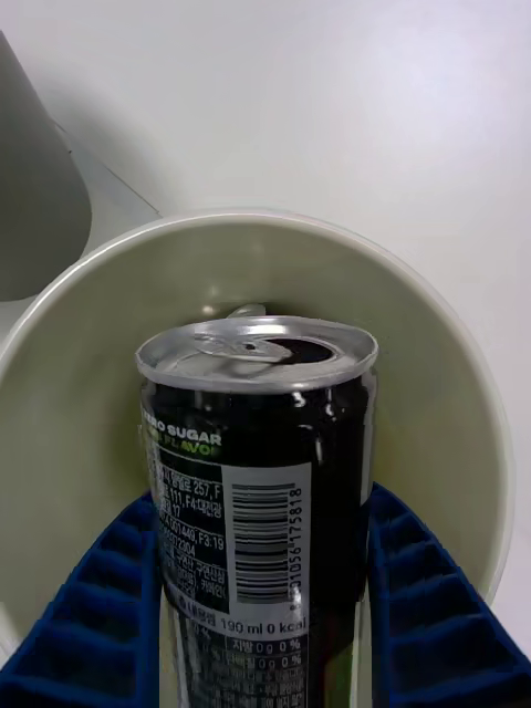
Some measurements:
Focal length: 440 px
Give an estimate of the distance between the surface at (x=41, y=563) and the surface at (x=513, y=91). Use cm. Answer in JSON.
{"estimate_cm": 54.0}

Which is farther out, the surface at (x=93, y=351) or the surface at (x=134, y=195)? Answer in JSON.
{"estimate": "surface at (x=134, y=195)"}

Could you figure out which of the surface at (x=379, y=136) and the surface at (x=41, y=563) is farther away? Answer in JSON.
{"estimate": "surface at (x=379, y=136)"}

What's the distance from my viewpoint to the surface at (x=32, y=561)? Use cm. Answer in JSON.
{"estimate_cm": 17.9}

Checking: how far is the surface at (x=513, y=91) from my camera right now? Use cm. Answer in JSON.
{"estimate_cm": 41.8}

